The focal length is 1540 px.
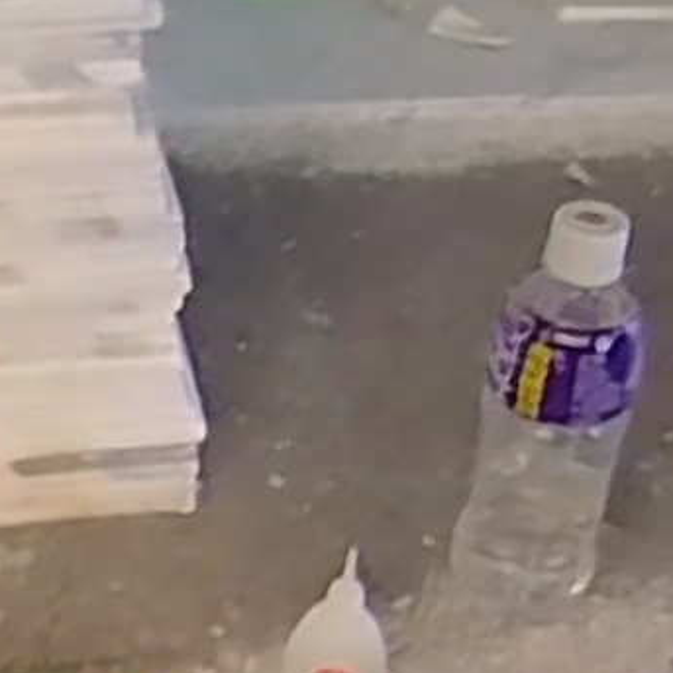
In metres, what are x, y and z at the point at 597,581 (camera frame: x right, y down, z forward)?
(0.126, 0.119, 0.758)

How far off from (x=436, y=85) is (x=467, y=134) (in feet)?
0.208

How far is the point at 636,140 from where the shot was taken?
1.098 metres

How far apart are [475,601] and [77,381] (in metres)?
0.217

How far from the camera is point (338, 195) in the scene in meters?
1.026

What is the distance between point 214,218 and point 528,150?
226mm

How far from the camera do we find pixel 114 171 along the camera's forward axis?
0.665m

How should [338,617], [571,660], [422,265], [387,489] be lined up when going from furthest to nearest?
[422,265] → [387,489] → [571,660] → [338,617]

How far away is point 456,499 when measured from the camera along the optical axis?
0.804m

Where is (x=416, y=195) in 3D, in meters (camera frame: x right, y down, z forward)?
(0.052, -0.092, 1.031)

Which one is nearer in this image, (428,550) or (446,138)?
(428,550)

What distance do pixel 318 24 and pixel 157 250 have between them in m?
0.539

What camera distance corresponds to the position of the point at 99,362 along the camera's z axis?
2.328ft

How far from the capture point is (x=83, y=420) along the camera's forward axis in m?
0.737

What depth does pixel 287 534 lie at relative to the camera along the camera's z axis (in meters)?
0.783

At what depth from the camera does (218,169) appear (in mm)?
1060

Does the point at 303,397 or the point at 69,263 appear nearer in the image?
the point at 69,263

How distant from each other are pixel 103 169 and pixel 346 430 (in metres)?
0.233

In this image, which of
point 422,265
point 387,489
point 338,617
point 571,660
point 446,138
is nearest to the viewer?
point 338,617

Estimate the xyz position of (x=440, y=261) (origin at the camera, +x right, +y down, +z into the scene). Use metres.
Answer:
(0.063, -0.045, 0.965)

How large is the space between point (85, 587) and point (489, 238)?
38.9cm

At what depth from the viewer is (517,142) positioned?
3.565 ft

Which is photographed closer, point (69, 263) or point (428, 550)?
point (69, 263)
